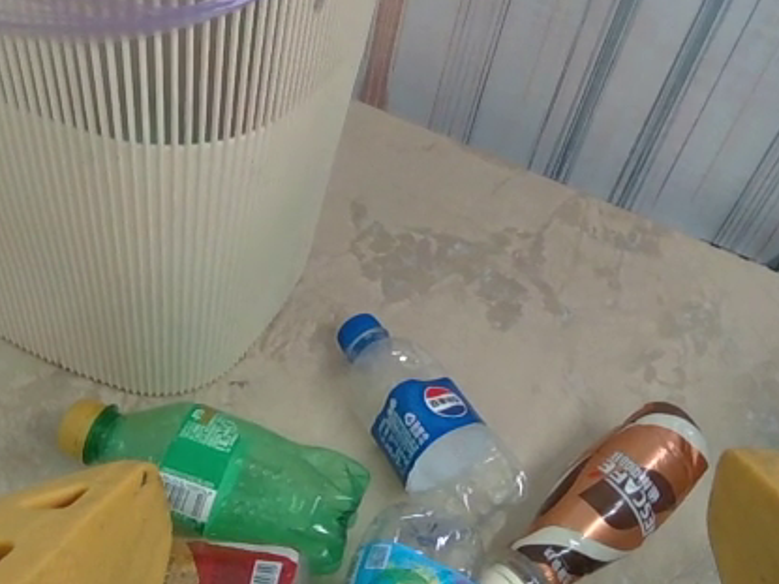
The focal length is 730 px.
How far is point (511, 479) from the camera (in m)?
0.401
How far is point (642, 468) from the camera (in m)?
0.412
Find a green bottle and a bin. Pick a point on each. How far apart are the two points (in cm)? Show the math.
Green bottle: at (243, 485), depth ≈ 35.9 cm
Bin: at (115, 64), depth ≈ 28.5 cm
Difference across the image ≈ 19.4 cm
Depth difference = 35.9 - 28.5 = 7.4 cm
Straight-line distance = √(difference across the image² + depth difference²) = √(19.4² + 7.4²) = 20.8 cm
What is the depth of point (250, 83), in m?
0.320
